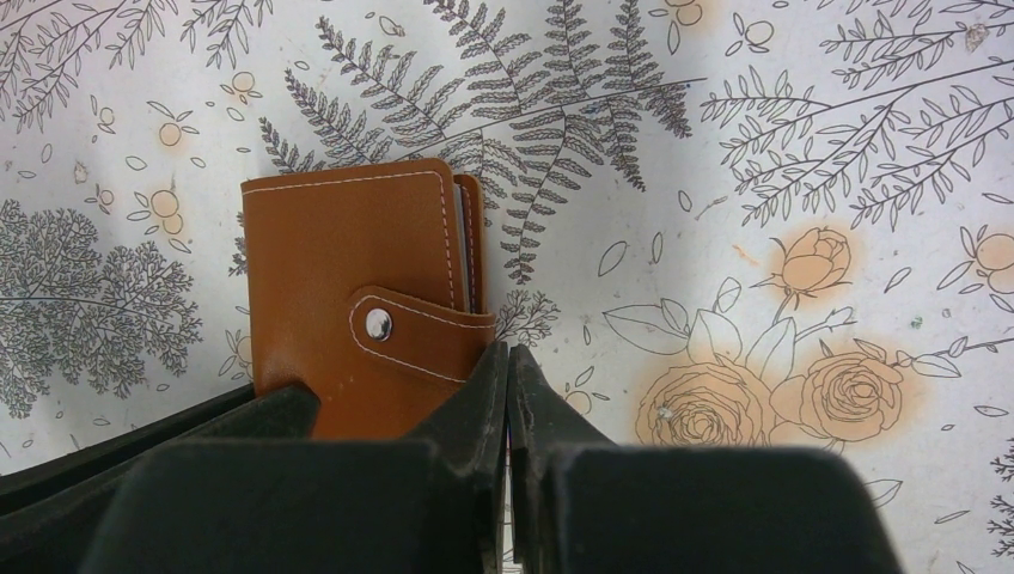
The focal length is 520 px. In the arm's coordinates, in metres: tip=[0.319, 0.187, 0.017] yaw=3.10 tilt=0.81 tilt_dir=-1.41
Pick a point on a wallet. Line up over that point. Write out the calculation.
Wallet: pixel (371, 322)
Spot straight below the gripper: (518, 347)
Error right in the image ≈ -0.037 m
Error up in the image ≈ 0.010 m
Image right, in the arm's axes = (cos(yaw), sin(yaw)) = (cos(3.10), sin(3.10)) = (-0.999, 0.042)
Image up, in the arm's axes = (-sin(yaw), cos(yaw)) = (-0.042, -0.999)
Move = error right · image right + error up · image up = -0.037 · (-0.999, 0.042) + 0.010 · (-0.042, -0.999) = (0.037, -0.012) m
Target = tip + move = (0.319, 0.187) + (0.037, -0.012) = (0.356, 0.175) m
Distance to move = √(0.037² + (-0.012)²) = 0.039 m
Lined up before the move (within 0.02 m)? 0.039 ≥ 0.02, so no
